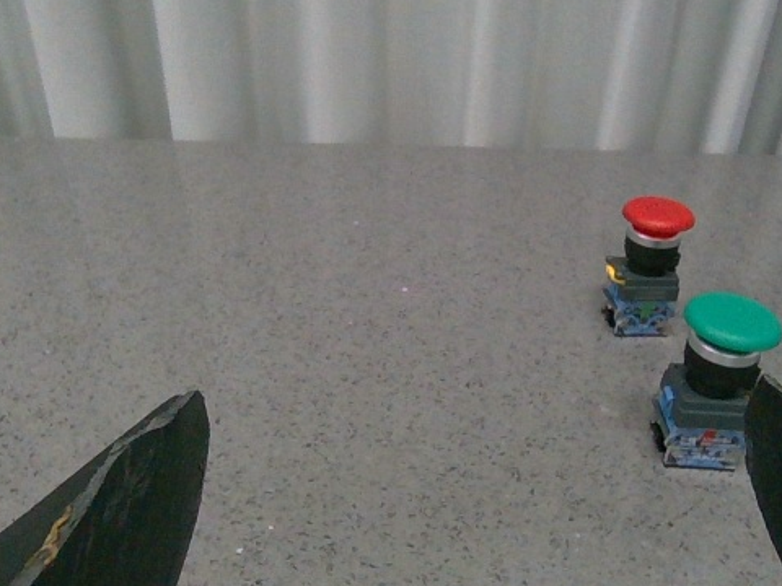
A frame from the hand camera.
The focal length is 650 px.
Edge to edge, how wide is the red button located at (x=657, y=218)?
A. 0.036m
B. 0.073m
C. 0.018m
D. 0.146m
A. 0.036m

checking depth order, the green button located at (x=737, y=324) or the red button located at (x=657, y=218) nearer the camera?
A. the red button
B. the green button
B. the green button

